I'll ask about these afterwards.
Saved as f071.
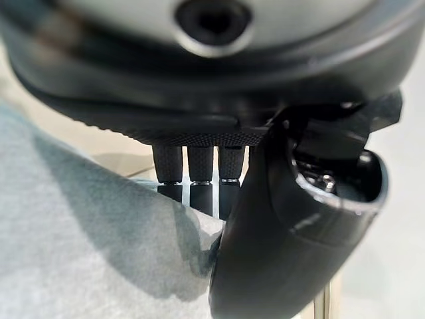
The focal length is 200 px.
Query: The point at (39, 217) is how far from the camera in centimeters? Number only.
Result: 6.4
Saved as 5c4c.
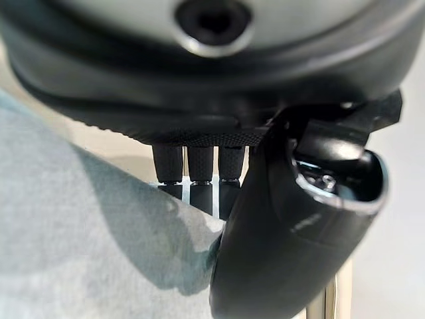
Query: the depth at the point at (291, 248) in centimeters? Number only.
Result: 6.6
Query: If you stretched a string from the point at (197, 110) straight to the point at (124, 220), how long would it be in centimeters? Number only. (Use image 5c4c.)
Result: 5.5
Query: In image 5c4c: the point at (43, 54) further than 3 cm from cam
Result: yep
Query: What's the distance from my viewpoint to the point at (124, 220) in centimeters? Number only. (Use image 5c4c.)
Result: 8.1
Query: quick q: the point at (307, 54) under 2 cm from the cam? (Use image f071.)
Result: nope
